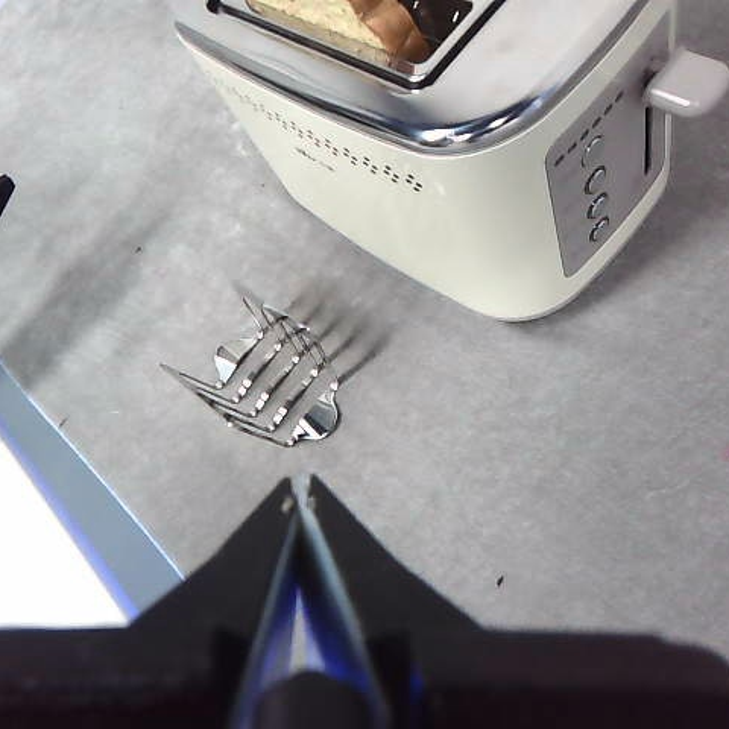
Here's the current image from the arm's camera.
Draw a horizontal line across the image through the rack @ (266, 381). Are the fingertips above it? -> No.
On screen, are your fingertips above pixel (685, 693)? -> Yes.
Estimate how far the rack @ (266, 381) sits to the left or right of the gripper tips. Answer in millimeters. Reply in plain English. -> The lateral move that lines the hand up with the rack @ (266, 381) is 24 mm to the left.
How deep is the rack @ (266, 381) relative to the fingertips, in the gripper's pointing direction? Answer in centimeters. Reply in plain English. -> Only counting the approach direction, the rack @ (266, 381) is forward of the fingertip plane by 33.5 cm.
